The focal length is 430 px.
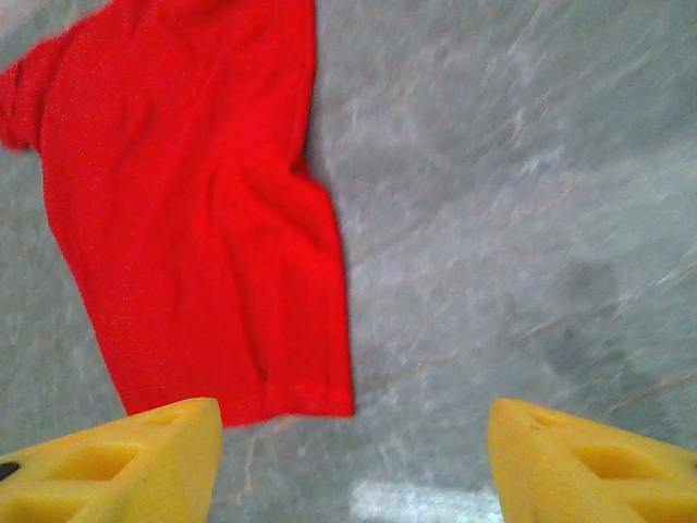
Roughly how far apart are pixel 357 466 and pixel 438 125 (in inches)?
9.57

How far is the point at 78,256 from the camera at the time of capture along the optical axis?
0.456m

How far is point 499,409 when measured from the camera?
0.287 ft

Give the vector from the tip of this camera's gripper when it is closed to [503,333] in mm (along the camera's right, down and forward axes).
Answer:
(91, 11, 165)

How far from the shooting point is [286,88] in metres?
0.339

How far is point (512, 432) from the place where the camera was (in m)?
0.080

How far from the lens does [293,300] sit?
0.323 m

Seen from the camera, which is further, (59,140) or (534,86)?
(59,140)

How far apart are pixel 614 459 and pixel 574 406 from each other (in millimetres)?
193

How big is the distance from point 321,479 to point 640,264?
0.255 metres

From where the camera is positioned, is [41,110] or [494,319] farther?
[41,110]

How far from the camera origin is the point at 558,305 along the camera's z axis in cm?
24.5

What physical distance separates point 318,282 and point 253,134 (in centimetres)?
13.6

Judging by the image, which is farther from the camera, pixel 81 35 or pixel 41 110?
pixel 41 110

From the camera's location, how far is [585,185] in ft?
0.792

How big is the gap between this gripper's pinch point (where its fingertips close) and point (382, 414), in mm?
214

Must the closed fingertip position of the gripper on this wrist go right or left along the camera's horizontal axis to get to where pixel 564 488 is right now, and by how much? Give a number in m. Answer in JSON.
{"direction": "right", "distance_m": 0.031}

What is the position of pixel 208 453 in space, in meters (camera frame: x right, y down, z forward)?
(-0.030, 0.040, 0.087)

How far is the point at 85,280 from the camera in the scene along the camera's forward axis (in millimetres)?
452

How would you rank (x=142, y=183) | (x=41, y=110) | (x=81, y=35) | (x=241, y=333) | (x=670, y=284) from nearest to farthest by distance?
(x=670, y=284) < (x=241, y=333) < (x=142, y=183) < (x=81, y=35) < (x=41, y=110)

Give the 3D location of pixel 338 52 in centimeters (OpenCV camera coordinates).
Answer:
(-1.1, -15.8, 32.6)

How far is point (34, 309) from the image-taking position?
518mm

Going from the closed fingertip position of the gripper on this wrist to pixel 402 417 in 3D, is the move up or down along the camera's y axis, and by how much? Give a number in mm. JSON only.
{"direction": "down", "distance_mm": 73}

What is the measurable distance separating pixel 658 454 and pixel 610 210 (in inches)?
7.95

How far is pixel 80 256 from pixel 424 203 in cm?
38.3

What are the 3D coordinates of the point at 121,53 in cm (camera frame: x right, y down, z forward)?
(-23.6, -20.8, 43.0)

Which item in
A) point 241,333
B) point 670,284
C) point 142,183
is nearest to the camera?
point 670,284
